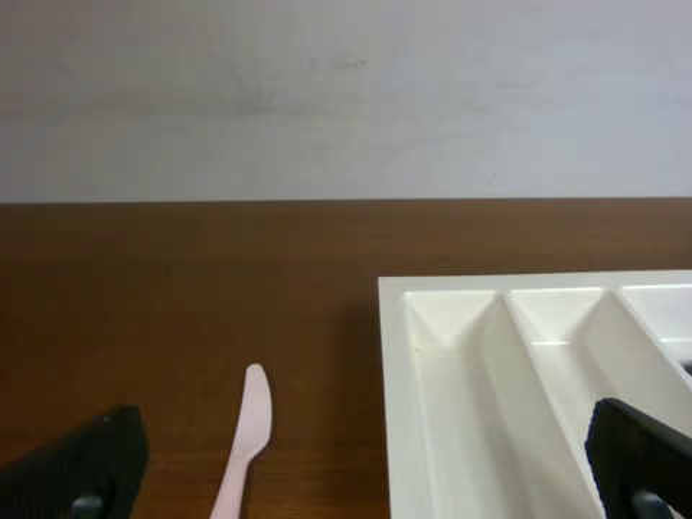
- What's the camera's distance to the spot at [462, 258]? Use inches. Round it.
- 19in.
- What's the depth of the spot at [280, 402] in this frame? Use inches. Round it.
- 13in.
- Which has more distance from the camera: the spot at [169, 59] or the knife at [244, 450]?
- The spot at [169, 59].
